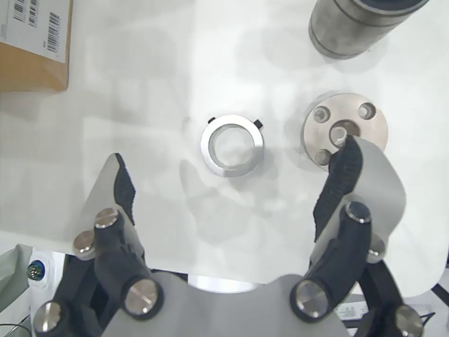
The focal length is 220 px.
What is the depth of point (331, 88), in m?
0.172
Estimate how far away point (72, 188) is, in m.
0.215
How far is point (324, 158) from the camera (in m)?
0.158
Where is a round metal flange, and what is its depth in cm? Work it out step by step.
Position in the image: (342, 115)
Edges: (302, 143), (382, 113)
Size in the image = √((382 − 302)² + (143 − 113)²) = 85 px
True size ≈ 5.8 cm
Distance = focal length × true size / size in the image = 220 × 5.8 / 85 = 15.0 cm
